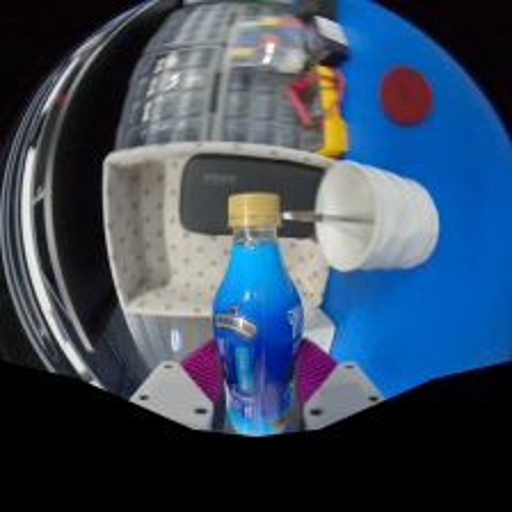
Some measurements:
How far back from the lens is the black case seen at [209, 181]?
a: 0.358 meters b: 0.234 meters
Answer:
b
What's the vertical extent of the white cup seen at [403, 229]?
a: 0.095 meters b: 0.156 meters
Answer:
a
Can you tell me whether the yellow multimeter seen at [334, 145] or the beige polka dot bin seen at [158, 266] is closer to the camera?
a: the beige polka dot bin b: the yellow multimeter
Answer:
b
